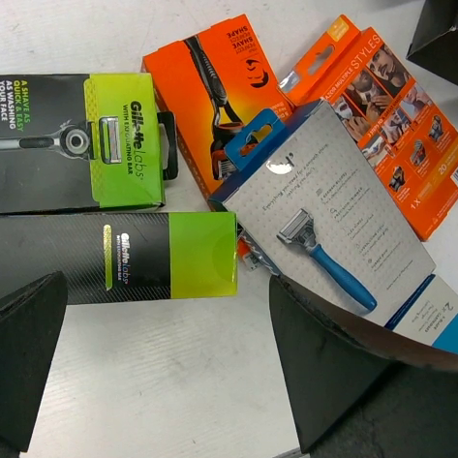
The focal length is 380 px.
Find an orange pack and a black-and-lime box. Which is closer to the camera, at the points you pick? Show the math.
Orange pack: at (423, 162), depth ~ 34.3 cm
Black-and-lime box: at (27, 142), depth ~ 26.3 cm
Depths: 26.3 < 34.3
Answer: black-and-lime box
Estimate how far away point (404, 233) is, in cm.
32.1
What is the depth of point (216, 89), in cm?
31.5
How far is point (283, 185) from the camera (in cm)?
28.0
